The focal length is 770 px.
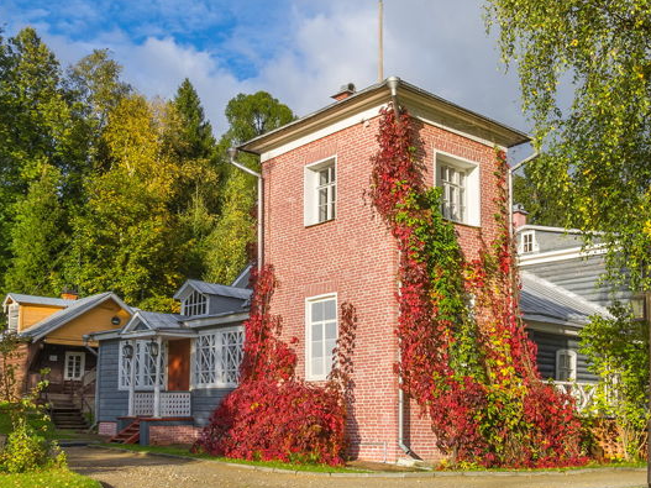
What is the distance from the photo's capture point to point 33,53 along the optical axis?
42.1 metres

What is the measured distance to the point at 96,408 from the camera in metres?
25.2

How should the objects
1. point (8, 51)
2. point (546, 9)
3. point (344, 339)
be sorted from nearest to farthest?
point (546, 9) → point (344, 339) → point (8, 51)

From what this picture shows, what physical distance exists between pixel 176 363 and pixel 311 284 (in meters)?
7.89

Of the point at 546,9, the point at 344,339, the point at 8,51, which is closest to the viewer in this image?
the point at 546,9

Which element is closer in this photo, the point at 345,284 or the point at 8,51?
the point at 345,284

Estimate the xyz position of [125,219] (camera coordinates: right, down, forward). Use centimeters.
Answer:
(-969, -120, 3718)

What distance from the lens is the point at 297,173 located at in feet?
56.7

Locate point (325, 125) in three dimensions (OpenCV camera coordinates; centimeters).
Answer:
(0, -253, 1649)

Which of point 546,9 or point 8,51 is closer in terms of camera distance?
point 546,9

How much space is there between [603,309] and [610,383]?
25.5 feet

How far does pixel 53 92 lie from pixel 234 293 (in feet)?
80.7

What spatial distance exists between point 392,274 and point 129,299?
2475 cm

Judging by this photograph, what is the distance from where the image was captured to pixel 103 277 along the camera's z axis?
3685 centimetres

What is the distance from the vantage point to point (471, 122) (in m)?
16.4

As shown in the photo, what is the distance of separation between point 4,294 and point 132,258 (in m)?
6.83

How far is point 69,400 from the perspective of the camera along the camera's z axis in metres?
30.4

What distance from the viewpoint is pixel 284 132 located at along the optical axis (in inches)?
684

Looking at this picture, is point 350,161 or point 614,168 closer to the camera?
point 614,168

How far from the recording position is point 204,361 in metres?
20.9

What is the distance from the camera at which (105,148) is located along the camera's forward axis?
142 ft

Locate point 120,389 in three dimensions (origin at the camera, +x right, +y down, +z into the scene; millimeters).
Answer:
(-6354, 4517, 23815)

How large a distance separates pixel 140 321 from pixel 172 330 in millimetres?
1967
